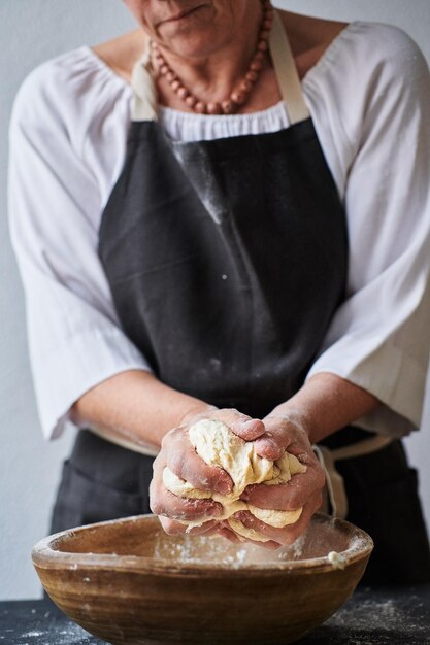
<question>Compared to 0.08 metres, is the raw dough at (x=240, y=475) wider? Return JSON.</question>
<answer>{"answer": true}</answer>
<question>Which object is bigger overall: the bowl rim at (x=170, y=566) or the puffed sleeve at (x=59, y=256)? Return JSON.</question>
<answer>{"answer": "puffed sleeve"}</answer>
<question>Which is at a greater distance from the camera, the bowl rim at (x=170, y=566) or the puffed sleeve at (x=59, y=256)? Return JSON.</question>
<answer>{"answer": "puffed sleeve"}</answer>
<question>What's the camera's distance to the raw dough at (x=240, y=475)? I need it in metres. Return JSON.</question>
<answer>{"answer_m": 1.42}</answer>
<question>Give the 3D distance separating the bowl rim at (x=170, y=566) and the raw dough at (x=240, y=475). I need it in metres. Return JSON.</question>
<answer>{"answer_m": 0.15}</answer>
